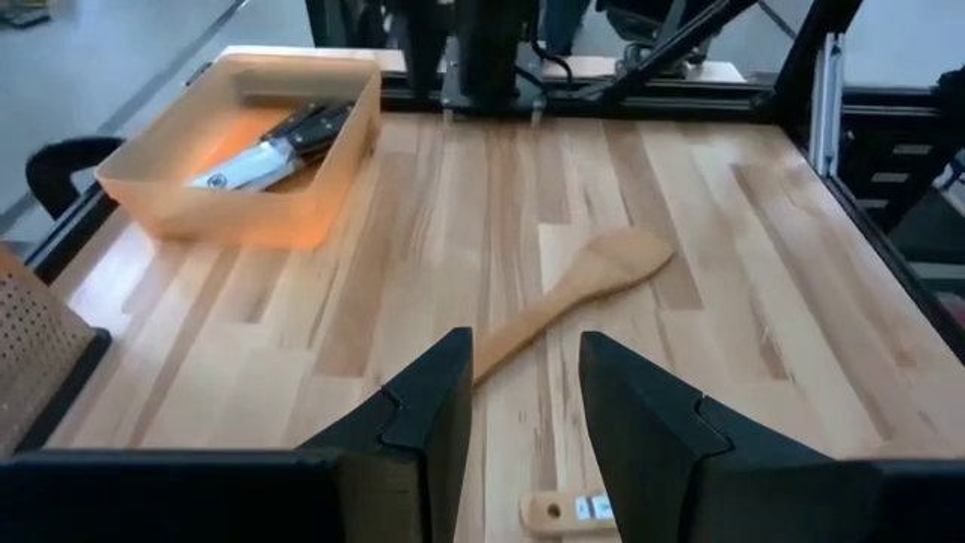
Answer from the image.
Input: Break down the path from the hand to the white label @ [584, 515] into its three gripper-frame parts. Answer in cm. Use signs: + is right and up and forward.
Output: [4.7, -17.2, 12.2]
Input: What is the lateral distance, with direction, from the gripper tips to the wooden spatula @ [621, 257]? Answer in cm. Count right as positive.
Output: 11.0
Input: how much further does the gripper need to advance to be level with the wooden spatula @ [621, 257]
Answer in cm.
Output: 31.8
